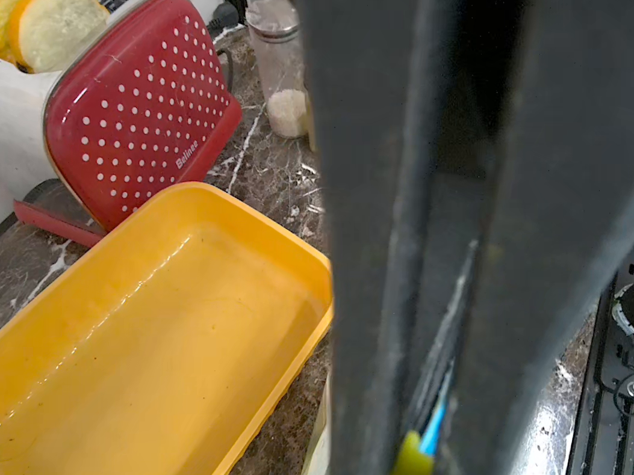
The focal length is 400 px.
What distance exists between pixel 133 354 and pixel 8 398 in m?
0.113

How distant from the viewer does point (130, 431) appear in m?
0.412

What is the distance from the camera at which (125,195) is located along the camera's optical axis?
47.6 centimetres

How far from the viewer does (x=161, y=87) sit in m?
0.483

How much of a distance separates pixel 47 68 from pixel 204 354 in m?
0.297

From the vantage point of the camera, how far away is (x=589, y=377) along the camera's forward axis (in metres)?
0.398

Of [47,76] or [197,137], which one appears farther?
[197,137]

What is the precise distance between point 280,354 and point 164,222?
0.199 m

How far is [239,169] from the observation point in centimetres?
60.1

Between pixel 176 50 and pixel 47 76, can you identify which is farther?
pixel 176 50

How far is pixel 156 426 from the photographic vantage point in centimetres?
41.2

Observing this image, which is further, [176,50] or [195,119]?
[195,119]

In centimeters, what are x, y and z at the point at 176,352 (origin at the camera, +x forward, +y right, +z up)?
(45.3, -15.0, -11.9)

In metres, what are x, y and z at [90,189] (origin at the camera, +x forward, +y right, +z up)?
(0.442, -0.223, 0.042)

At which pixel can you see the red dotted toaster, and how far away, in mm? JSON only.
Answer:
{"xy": [142, 101], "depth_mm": 464}

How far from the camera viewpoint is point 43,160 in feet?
1.371

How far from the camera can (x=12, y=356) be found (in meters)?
0.416
